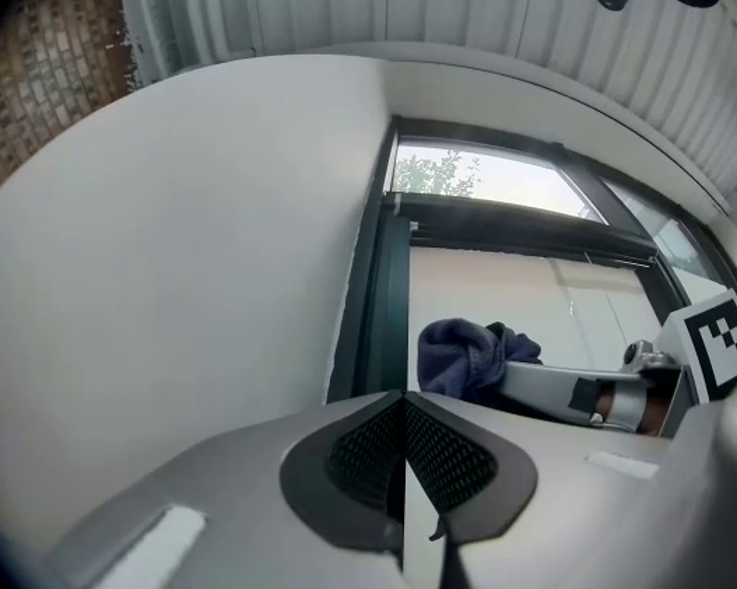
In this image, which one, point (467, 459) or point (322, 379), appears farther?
point (322, 379)

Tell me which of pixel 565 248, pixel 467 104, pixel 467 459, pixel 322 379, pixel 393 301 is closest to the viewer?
pixel 467 459

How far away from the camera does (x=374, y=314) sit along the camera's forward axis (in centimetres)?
31.1

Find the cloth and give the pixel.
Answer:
(473, 356)

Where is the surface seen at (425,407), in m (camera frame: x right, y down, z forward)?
(0.025, 0.052, 0.087)

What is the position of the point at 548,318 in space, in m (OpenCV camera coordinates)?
(0.384, 0.054, 0.356)

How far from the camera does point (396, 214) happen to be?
42.5cm

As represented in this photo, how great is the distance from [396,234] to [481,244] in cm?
20.7

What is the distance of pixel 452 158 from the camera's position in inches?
38.13

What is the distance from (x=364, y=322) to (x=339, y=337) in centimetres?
4.2

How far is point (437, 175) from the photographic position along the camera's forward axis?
92.5 cm

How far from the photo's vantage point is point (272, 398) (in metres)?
0.159

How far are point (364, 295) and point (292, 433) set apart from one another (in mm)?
255

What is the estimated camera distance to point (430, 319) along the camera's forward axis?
1.264 ft

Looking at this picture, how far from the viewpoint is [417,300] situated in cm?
41.1

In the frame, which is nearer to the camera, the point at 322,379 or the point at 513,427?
the point at 513,427

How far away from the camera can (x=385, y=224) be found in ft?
1.369

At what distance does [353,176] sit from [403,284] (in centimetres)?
21.9
